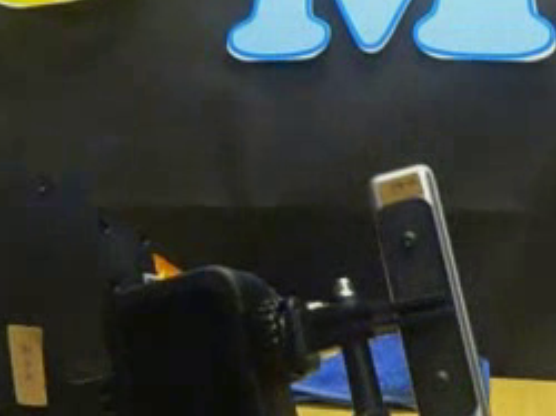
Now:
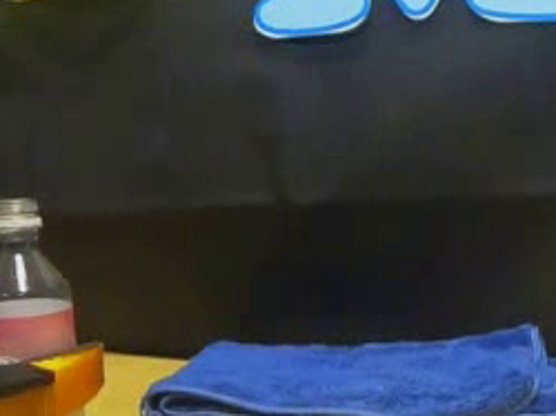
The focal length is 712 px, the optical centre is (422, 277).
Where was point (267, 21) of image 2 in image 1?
[239, 45]
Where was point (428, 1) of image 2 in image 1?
[380, 36]
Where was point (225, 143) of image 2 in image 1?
[193, 151]
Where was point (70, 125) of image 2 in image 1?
[54, 126]
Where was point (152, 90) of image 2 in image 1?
[131, 99]
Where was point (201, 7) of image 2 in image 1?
[180, 26]
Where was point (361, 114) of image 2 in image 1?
[314, 132]
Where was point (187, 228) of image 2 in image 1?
[153, 224]
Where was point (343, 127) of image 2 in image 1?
[298, 143]
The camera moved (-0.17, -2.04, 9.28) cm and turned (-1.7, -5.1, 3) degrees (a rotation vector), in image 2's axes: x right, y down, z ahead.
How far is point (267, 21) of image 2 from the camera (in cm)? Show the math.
Match in image 1: (239, 45)
Lens distortion: too large to triangulate
Depth by eye ≈ 62.0 cm
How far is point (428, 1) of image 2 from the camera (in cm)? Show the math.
Match in image 1: (380, 36)
Lens distortion: too large to triangulate
Depth by eye ≈ 60.2 cm
